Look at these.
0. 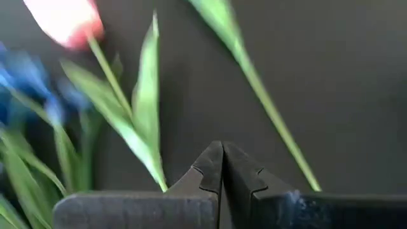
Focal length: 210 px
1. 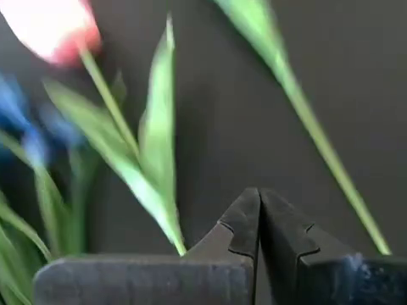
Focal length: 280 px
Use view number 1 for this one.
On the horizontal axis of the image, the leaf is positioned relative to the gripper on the left.
